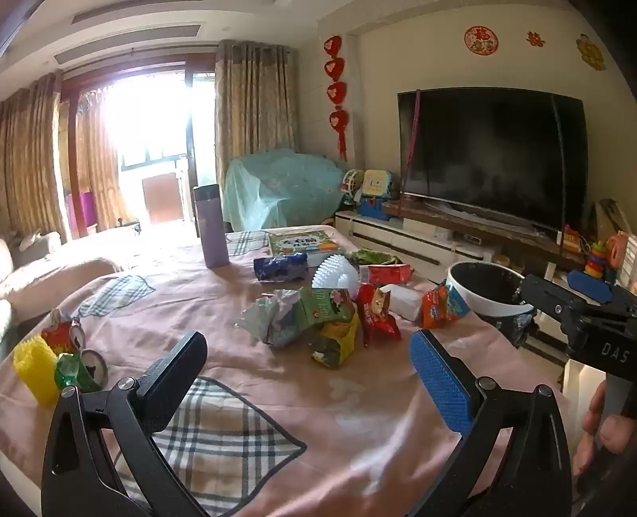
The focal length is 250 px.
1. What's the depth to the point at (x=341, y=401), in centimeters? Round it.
22 centimeters
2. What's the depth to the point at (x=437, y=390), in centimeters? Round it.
8 centimeters
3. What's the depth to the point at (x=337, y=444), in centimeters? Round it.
18 centimeters
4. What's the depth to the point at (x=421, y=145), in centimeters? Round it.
132 centimeters
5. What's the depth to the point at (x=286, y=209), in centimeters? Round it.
172 centimeters
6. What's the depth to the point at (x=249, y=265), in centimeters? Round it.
56 centimeters
